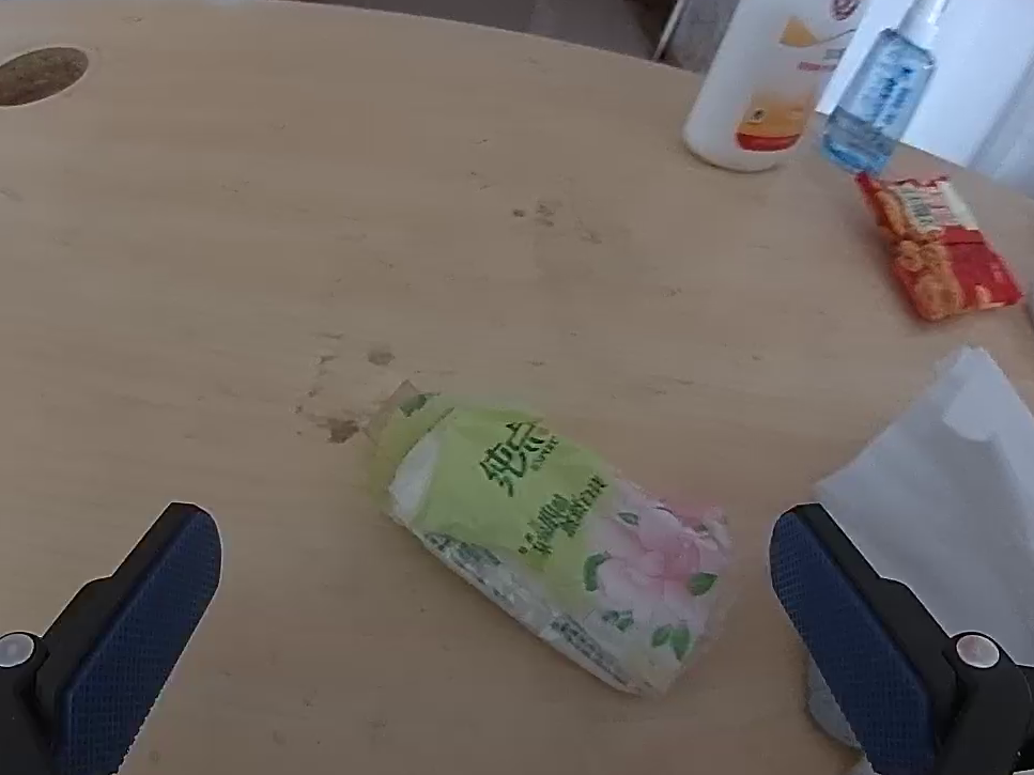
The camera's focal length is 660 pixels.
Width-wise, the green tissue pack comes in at 1.6 in.
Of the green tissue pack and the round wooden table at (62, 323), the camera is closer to the green tissue pack.
